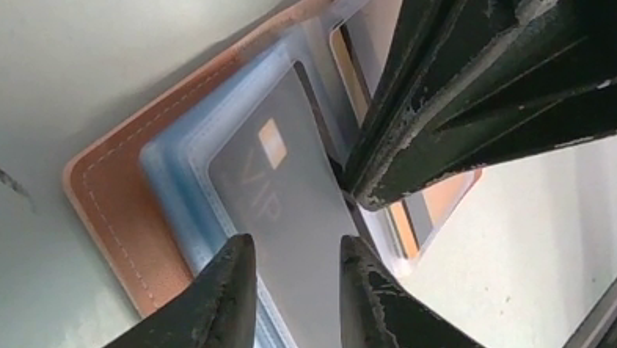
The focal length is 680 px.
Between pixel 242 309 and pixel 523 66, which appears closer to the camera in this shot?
pixel 242 309

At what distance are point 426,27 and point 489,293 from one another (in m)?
0.171

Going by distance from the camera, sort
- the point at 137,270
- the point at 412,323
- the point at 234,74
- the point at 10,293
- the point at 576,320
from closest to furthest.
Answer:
1. the point at 412,323
2. the point at 10,293
3. the point at 137,270
4. the point at 234,74
5. the point at 576,320

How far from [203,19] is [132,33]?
0.022 metres

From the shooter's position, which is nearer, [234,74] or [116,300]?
[116,300]

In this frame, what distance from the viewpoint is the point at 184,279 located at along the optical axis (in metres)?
0.161

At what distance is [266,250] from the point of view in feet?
0.540

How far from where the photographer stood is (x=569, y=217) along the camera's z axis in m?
0.381

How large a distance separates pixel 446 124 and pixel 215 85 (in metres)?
0.061

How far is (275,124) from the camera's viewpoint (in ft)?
0.564

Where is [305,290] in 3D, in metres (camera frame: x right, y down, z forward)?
(-0.001, 0.031, 0.178)

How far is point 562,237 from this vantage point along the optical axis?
37.6cm

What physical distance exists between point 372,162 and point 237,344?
0.093m

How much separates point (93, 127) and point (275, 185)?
0.047 metres

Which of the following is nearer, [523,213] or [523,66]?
[523,66]

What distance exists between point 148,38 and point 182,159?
3.2 cm

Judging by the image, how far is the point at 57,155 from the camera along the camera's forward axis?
0.453 ft

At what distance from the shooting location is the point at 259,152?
0.166 metres

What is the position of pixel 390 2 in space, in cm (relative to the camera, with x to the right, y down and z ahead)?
(2.6, -5.5, 21.7)

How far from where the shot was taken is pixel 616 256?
0.457 m

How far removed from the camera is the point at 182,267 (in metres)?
0.161

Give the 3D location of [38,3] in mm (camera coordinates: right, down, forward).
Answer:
(-54, -34, 134)

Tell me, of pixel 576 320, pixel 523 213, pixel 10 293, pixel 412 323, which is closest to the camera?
pixel 412 323
